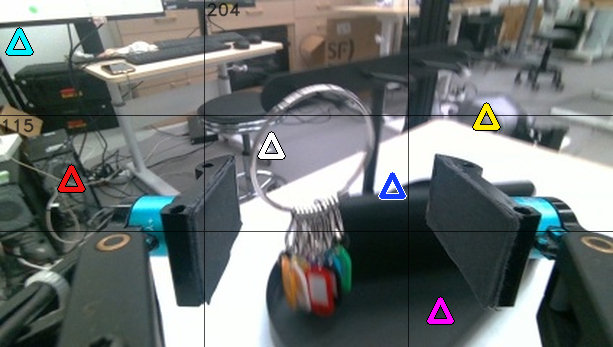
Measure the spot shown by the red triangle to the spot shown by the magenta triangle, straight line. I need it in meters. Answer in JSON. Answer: {"answer_m": 1.52}
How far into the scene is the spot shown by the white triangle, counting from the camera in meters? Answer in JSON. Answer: {"answer_m": 2.01}
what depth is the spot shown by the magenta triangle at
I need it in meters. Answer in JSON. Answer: {"answer_m": 0.27}
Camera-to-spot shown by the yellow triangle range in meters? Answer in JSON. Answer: {"answer_m": 1.71}
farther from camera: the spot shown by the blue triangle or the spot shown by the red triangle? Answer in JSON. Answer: {"answer": "spot shown by the red triangle"}
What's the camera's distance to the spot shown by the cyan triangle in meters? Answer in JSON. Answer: {"answer_m": 2.06}
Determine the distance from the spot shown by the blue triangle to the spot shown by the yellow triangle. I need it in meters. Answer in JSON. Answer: {"answer_m": 1.57}
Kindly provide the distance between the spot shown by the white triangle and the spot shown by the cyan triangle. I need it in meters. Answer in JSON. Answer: {"answer_m": 1.81}
